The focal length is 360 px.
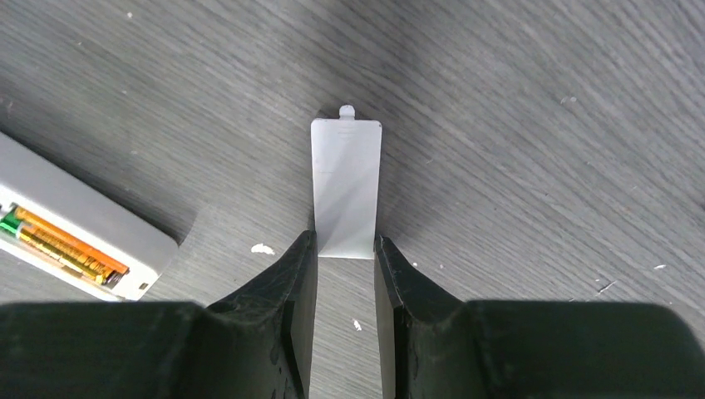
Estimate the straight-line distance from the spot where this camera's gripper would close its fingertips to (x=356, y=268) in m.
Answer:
0.020

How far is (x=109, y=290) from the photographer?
0.499ft

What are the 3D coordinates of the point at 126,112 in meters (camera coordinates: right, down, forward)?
(-0.081, -0.031, 0.127)

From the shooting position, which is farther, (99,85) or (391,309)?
(99,85)

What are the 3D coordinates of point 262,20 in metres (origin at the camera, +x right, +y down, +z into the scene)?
(-0.028, -0.054, 0.108)

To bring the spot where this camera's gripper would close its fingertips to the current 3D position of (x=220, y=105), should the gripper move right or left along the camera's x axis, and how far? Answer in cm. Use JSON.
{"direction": "left", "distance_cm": 4.3}

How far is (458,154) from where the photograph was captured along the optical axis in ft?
0.423

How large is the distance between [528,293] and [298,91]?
0.135 m

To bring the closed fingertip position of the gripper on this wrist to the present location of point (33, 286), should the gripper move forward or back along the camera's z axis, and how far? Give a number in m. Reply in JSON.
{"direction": "forward", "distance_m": 0.035}

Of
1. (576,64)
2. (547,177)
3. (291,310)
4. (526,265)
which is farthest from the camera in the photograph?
(526,265)

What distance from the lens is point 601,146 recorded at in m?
0.124

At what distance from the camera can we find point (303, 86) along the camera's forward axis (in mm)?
118

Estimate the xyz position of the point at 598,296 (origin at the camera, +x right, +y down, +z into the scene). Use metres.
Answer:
(0.113, 0.044, 0.165)

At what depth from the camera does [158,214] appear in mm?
153

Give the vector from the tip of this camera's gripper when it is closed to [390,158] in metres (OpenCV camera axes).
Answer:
(0.016, -0.032, -0.018)

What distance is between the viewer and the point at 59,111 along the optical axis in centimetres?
12.8

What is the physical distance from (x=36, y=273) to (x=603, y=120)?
258 mm

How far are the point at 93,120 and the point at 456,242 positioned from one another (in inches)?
5.80

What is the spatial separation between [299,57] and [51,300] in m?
0.191

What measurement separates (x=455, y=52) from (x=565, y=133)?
0.049 m

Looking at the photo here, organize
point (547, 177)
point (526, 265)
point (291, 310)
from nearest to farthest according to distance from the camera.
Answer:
point (291, 310) → point (547, 177) → point (526, 265)

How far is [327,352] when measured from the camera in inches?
7.94

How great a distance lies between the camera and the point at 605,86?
0.113 m

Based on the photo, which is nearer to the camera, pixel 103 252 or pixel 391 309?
pixel 391 309

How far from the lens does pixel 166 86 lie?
4.75 inches

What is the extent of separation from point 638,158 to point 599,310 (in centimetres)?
12.2
